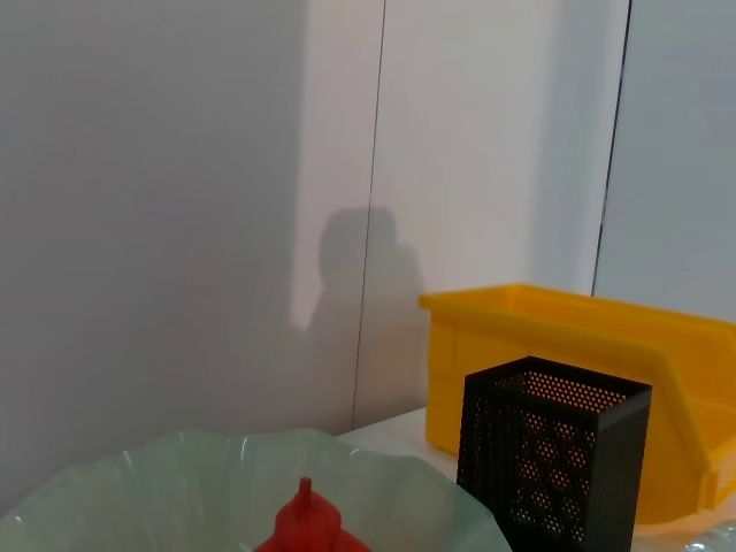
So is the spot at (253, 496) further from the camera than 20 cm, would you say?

Yes.

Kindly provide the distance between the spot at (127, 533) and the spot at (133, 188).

19.8 cm.

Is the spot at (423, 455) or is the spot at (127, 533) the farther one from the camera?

The spot at (423, 455).

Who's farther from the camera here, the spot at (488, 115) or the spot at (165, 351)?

The spot at (488, 115).

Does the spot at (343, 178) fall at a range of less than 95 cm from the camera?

Yes.

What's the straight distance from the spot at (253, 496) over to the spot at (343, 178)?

25.9 cm.

